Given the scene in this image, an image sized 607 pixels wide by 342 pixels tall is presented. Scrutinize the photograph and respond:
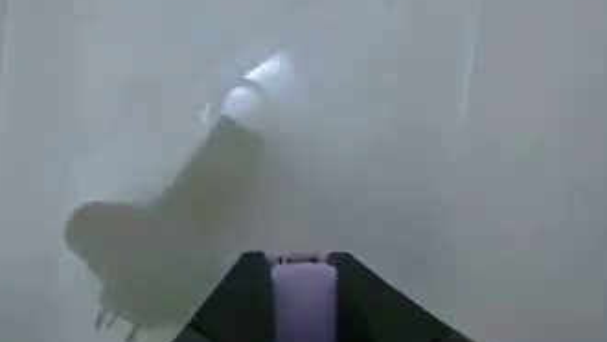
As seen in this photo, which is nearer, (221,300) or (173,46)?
(221,300)

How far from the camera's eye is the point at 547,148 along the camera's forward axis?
16.6 centimetres

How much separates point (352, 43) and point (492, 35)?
0.04 m

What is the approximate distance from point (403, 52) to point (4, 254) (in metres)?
0.12

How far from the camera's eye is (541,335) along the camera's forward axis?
16.9 cm

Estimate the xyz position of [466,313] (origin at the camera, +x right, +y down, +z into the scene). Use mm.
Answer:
(44, 39, 167)

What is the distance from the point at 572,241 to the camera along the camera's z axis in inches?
6.62

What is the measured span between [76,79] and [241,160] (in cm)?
4.9

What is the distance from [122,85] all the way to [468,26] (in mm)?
93

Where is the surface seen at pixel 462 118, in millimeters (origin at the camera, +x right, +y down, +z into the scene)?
(42, -14, 164)

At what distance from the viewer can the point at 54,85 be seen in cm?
15.4

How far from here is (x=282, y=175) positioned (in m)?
0.16

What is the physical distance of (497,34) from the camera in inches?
6.45

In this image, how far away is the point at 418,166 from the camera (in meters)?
0.16

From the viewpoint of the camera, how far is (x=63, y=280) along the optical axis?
6.11 inches

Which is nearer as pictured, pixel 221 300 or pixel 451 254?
pixel 221 300

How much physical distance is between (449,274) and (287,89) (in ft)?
0.22

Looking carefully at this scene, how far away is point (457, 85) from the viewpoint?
0.535 feet

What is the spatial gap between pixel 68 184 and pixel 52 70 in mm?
31

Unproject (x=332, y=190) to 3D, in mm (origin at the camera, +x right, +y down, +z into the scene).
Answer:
(7, 5, 161)

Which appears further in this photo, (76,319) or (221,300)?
(76,319)
